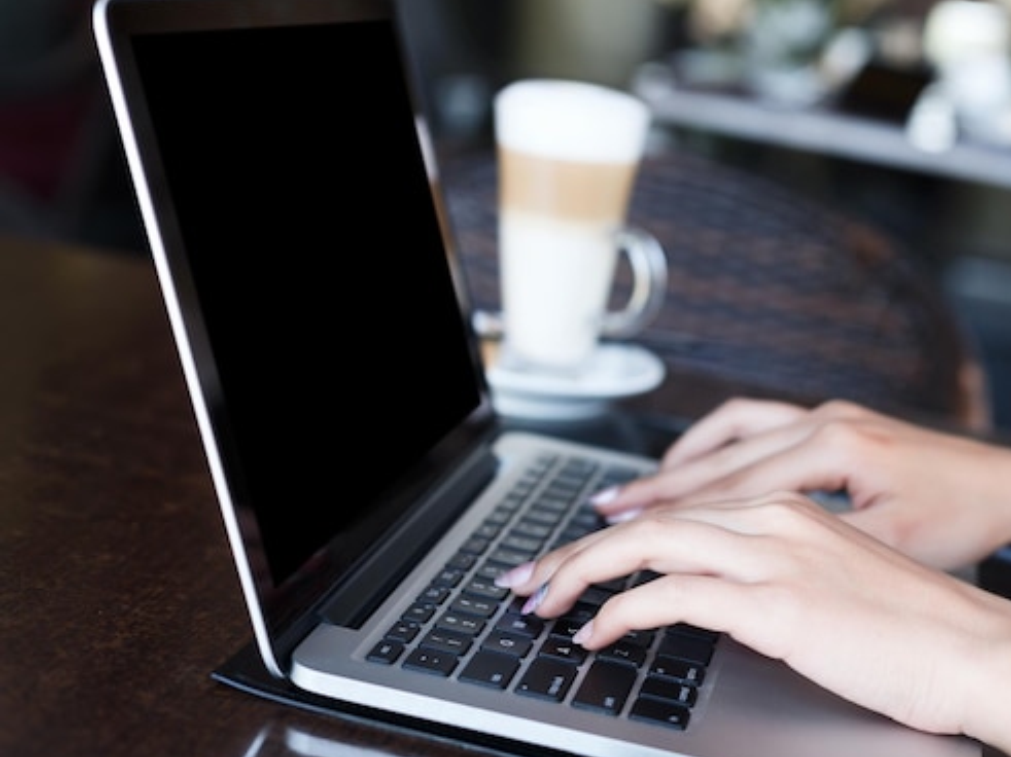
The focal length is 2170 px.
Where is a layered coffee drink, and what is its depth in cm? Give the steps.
Position in the image: (563, 212)
Edge pixels: (546, 369), (575, 83)
Span in the image = sqrt((575 - 546)^2 + (369 - 83)^2) = 287 px
Real span: about 13.5 cm
Distance = focal length * real span / span in the image = 2170 * 13.5 / 287 = 102.1 cm
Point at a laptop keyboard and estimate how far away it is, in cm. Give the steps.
Position in the image: (536, 644)
Edge pixels: (445, 566), (696, 690)
Span in the image = sqrt((696 - 445)^2 + (690 - 566)^2) = 280 px
Real span: about 9.6 cm
Distance = focal length * real span / span in the image = 2170 * 9.6 / 280 = 74.4 cm
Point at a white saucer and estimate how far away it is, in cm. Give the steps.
Position in the image: (575, 389)
Edge pixels: (493, 402), (666, 369)
Span in the image = sqrt((666 - 493)^2 + (402 - 369)^2) = 176 px
Real span: about 8.1 cm
Distance = focal length * real span / span in the image = 2170 * 8.1 / 176 = 99.9 cm
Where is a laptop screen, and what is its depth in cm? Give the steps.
Position in the image: (307, 268)
Edge pixels: (262, 25), (344, 564)
Span in the image = sqrt((344 - 262)^2 + (564 - 25)^2) = 545 px
Real span: about 19.7 cm
Distance = focal length * real span / span in the image = 2170 * 19.7 / 545 = 78.4 cm
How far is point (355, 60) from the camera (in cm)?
87.2
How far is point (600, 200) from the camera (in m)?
1.02
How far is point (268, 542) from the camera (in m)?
0.72
